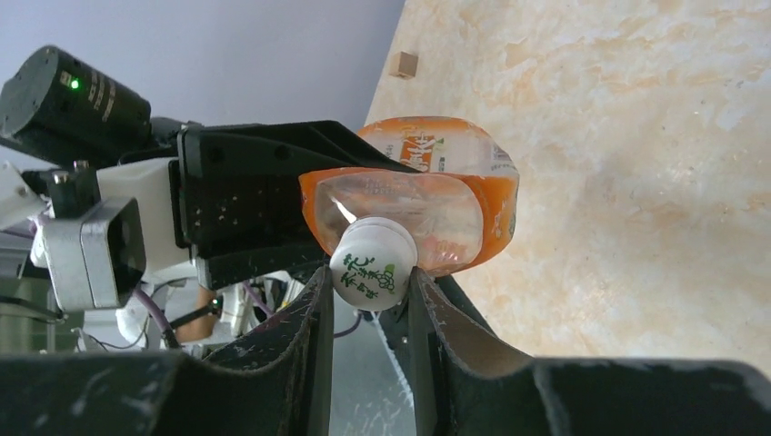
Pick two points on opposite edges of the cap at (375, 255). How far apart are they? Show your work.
True size ≈ 3.4 cm
Edge pixels: (356, 307), (389, 220)
Apparent size = √((389 − 356)² + (307 − 220)²) = 93 px
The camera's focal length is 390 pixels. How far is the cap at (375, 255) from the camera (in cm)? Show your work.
Depth = focal length × true size / apparent size = 390 × 3.4 / 93 = 14.3 cm
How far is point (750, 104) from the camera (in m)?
0.232
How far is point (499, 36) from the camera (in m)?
0.435
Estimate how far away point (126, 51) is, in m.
0.608
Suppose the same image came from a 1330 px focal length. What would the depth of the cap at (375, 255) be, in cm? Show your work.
Depth = focal length × true size / apparent size = 1330 × 3.4 / 93 = 48.6 cm
